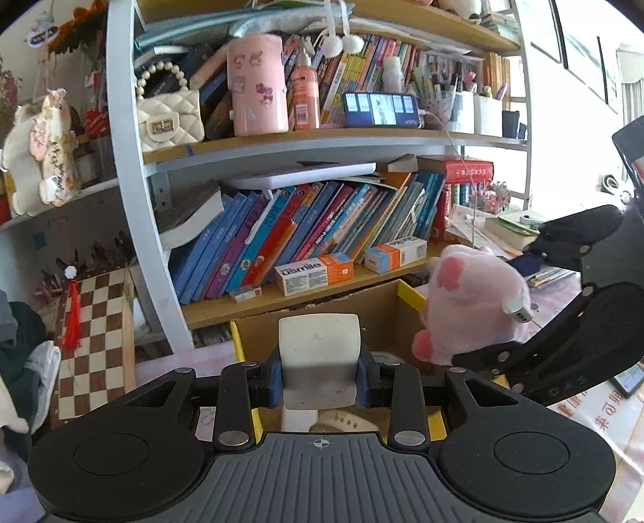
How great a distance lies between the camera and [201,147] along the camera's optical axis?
38.1 centimetres

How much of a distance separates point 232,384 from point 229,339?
451mm

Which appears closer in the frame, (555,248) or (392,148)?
(555,248)

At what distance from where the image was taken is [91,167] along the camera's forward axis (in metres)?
0.377

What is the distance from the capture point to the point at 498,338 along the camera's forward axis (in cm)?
15.2

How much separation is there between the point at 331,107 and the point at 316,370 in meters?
0.518

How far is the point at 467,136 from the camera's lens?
1.779 ft

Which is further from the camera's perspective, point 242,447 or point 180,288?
point 180,288

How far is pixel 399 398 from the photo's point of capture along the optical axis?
0.255 feet

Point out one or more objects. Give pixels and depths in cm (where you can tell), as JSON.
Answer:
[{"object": "open yellow cardboard box", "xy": [411, 296], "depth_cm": 38.7}, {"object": "chessboard", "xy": [95, 330], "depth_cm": 35.4}, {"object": "white squarish block", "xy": [319, 354], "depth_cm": 12.3}, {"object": "plush", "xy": [471, 310], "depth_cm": 15.8}, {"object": "phone", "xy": [626, 378]}, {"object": "bookshelf", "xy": [322, 217], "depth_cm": 58.0}]

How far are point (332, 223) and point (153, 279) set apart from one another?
35.1 centimetres

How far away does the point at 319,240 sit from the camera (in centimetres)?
59.7

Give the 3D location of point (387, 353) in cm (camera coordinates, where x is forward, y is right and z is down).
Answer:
(44.5, 9.8, 11.6)

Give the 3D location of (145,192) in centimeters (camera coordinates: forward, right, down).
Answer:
(36.0, -25.1, -12.1)

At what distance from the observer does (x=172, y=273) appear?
52.1 centimetres

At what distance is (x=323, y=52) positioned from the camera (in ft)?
1.148

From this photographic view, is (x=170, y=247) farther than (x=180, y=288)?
No

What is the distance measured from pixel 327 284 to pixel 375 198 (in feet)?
0.695
